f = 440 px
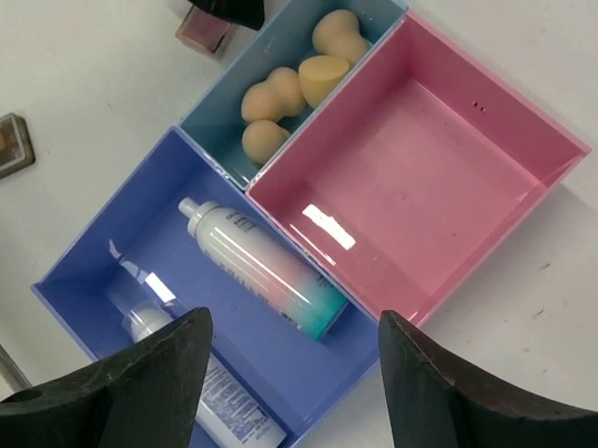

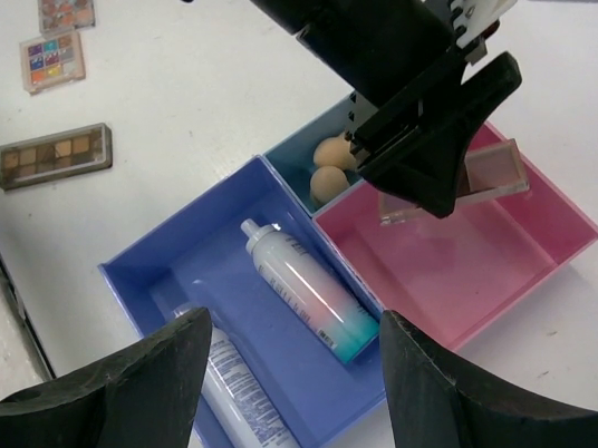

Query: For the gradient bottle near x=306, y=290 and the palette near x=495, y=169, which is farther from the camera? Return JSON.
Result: {"estimate": "gradient bottle"}
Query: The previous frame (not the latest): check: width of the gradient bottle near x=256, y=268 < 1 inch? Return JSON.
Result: {"estimate": false}
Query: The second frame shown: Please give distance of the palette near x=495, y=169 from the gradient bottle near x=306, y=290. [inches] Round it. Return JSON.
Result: {"estimate_in": 7}
